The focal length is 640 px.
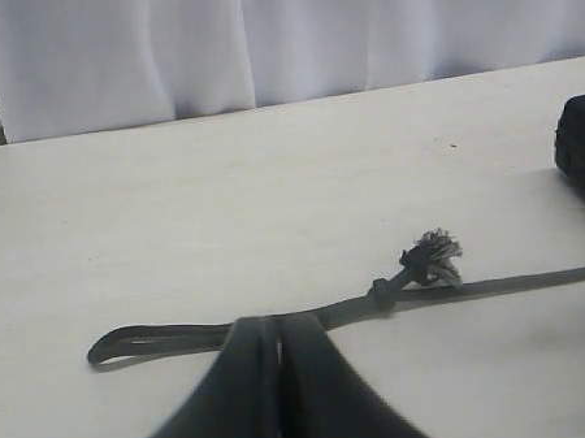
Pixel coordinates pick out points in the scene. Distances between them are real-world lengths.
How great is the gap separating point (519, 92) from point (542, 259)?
264mm

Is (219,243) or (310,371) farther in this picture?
(219,243)

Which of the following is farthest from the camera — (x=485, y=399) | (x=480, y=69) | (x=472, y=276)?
(x=480, y=69)

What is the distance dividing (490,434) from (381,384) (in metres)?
0.060

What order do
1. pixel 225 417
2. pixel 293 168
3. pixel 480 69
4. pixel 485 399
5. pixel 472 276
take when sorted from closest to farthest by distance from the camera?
pixel 225 417, pixel 485 399, pixel 472 276, pixel 293 168, pixel 480 69

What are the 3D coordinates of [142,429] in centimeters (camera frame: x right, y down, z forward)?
(-7.9, 11.1, 33.5)

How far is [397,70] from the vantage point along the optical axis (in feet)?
2.184

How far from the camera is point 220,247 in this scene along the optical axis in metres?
0.464

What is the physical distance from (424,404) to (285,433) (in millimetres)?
248

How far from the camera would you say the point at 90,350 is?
38.6 cm

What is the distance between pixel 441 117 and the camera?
60.6 cm

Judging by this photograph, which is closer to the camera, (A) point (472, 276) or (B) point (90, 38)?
(A) point (472, 276)

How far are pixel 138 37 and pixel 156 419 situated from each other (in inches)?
15.27

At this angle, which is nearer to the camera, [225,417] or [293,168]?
[225,417]

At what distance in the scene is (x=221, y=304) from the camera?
411mm

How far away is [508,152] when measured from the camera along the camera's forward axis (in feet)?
1.772

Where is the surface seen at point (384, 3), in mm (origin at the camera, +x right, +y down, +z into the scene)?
(88, -208, 624)

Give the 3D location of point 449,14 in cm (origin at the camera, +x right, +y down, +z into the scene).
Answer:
(15.5, -20.3, 64.5)

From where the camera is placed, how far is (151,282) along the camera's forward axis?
437mm

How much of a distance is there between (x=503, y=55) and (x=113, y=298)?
47.7cm

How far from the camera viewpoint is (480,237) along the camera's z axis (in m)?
0.448

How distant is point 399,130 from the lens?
1.941ft

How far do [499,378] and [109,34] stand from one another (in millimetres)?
456
